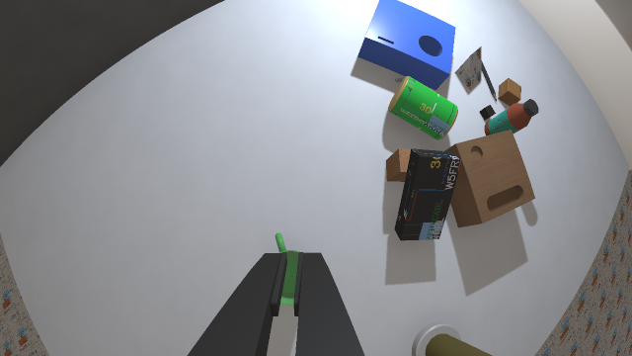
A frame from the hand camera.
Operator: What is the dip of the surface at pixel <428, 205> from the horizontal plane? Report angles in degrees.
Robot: about 37 deg
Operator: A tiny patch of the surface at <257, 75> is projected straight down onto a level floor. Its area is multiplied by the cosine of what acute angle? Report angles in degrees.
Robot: about 0 deg
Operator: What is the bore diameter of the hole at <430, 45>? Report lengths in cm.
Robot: about 5.3 cm
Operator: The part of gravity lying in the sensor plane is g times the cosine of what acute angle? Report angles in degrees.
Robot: about 75 deg
